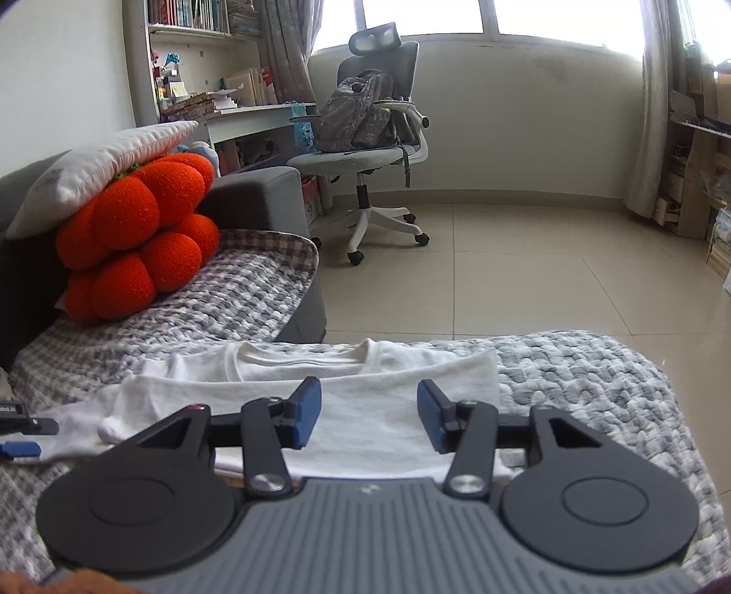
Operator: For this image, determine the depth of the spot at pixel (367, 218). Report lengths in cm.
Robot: 156.7
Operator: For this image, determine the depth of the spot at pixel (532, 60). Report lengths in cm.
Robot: 144.4
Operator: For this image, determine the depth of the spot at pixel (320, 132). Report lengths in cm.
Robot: 138.7
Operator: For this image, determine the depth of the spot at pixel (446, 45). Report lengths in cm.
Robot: 152.8
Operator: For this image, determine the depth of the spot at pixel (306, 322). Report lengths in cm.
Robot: 87.3
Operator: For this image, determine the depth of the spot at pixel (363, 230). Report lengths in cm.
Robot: 152.9
